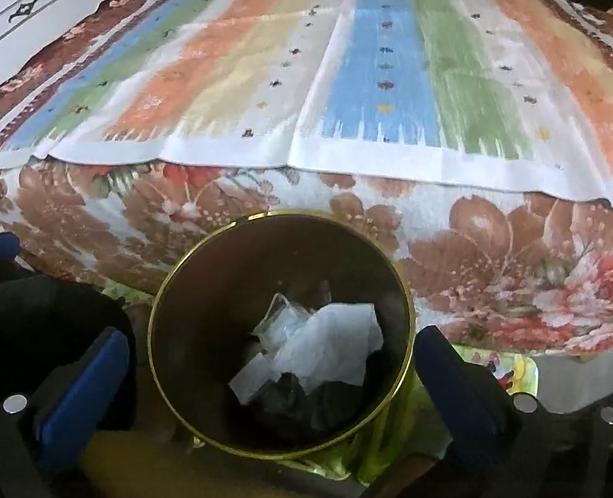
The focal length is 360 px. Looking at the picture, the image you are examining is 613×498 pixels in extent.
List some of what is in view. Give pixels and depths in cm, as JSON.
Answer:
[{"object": "green printed bag", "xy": [511, 369], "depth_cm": 48.2}]

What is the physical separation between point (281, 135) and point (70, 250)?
498 mm

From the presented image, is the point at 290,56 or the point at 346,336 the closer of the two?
the point at 346,336

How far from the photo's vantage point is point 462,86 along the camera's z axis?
15.40 inches

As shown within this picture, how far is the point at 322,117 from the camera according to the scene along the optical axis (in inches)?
14.30

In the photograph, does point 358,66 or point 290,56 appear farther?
point 290,56

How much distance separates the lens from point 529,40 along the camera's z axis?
0.474 m

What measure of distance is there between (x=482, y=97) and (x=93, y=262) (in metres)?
0.704

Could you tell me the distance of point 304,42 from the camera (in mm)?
506

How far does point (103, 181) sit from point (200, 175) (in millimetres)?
154

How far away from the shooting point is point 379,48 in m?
0.468

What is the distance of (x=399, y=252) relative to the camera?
0.372m

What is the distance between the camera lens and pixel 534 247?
0.314m

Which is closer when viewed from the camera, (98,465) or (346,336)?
(98,465)

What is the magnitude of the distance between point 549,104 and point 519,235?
0.202m

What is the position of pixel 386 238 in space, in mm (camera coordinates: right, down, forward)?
(83, -10, 363)

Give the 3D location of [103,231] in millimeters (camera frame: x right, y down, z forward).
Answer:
(-314, -25, 490)

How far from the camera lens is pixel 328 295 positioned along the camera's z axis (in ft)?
1.472
